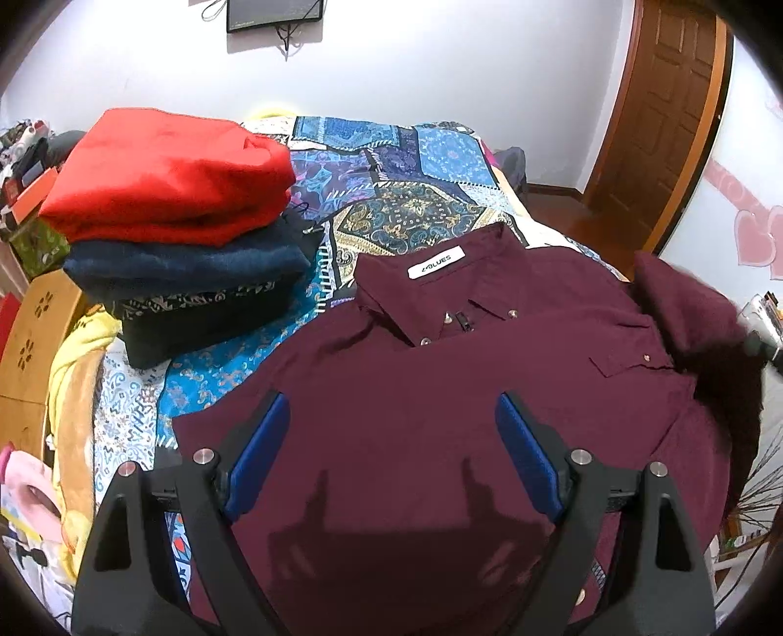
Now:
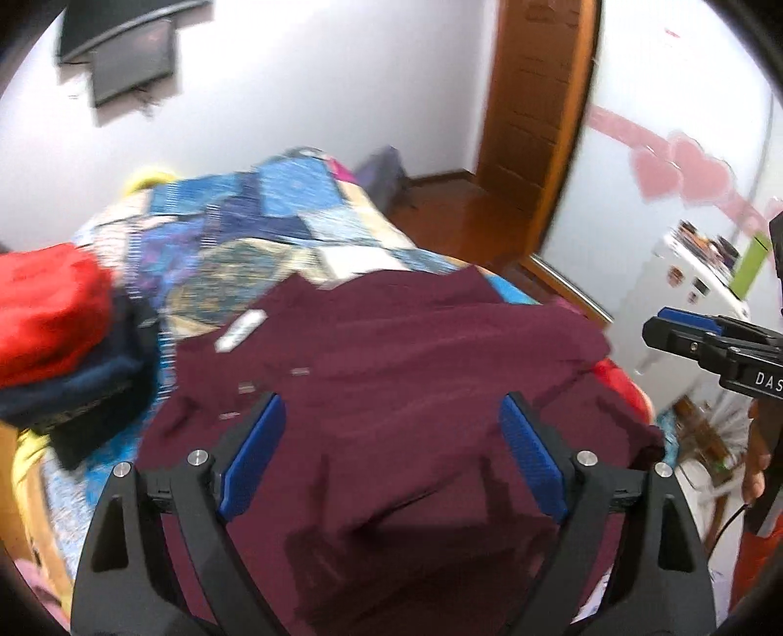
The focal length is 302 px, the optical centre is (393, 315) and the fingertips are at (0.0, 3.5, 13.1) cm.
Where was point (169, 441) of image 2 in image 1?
[323, 359]
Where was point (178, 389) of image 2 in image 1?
[350, 303]
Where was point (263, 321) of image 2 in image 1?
[465, 260]
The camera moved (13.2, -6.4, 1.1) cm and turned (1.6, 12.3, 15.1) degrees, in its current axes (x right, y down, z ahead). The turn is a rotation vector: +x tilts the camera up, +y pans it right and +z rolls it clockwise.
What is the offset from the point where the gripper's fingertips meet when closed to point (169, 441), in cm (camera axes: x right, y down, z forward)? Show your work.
Match in image 1: (323, 359)
Lens distortion: too large to triangulate
Estimated depth ≈ 22.1 cm
Right of the camera ≈ -22.5 cm
Down from the camera ≈ 12.6 cm
From the fingertips = (right, down, depth) − fingertips = (-22.5, 12.6, 22.1) − (0.0, 3.5, 13.1) = (-22.5, 9.1, 9.0) cm
If I closed now, would that point be between the fingertips? no
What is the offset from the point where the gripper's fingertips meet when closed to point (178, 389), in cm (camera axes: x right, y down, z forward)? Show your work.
Match in image 1: (350, 303)
Lens distortion: too large to triangulate
Estimated depth ≈ 23.4 cm
Right of the camera ≈ -21.1 cm
Down from the camera ≈ 7.2 cm
From the fingertips = (right, down, depth) − fingertips = (-21.1, 7.2, 23.4) − (0.0, 3.5, 13.1) = (-21.1, 3.7, 10.3) cm
If I closed now, would that point be between the fingertips? no
